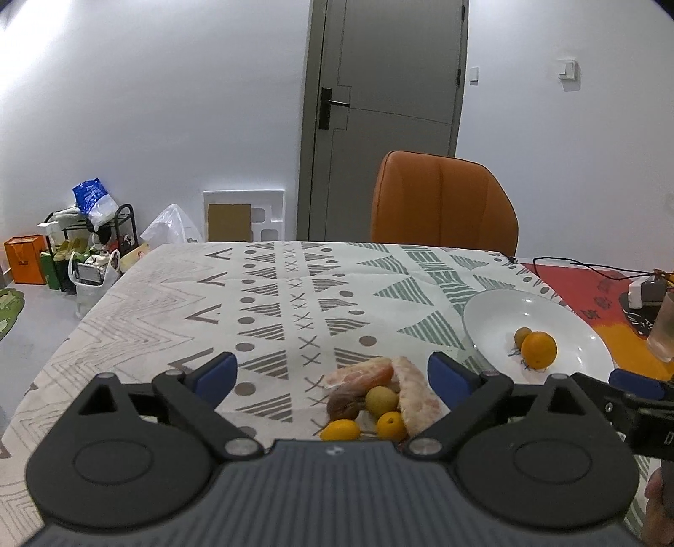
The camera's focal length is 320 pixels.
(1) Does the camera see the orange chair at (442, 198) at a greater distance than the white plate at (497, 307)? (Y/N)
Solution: Y
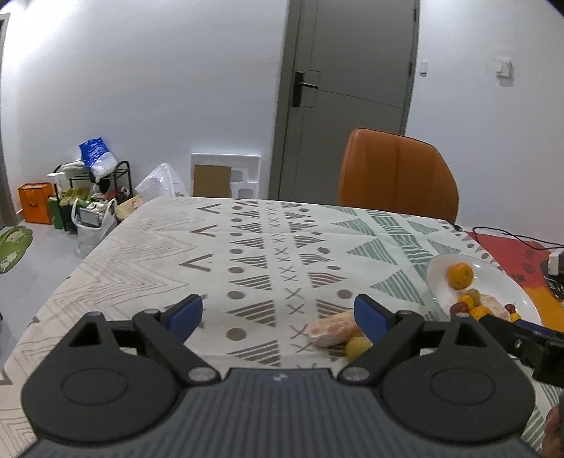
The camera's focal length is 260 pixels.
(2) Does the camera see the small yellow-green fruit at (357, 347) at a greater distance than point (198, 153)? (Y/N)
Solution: N
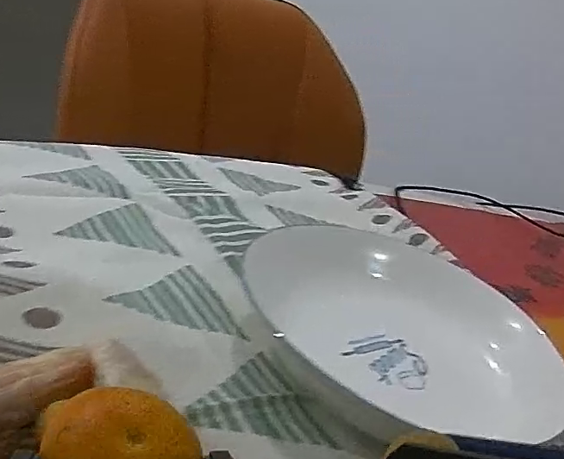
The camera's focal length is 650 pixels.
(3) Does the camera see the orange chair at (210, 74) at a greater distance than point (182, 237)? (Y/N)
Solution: Y
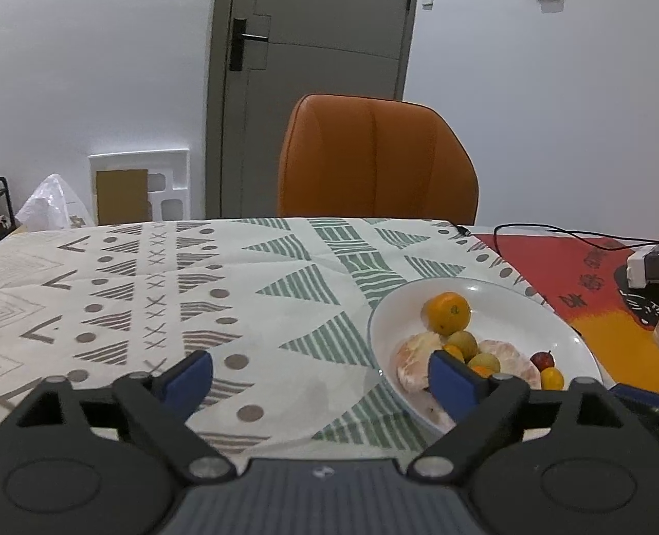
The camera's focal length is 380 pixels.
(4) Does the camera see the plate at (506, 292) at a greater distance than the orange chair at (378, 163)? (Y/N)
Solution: N
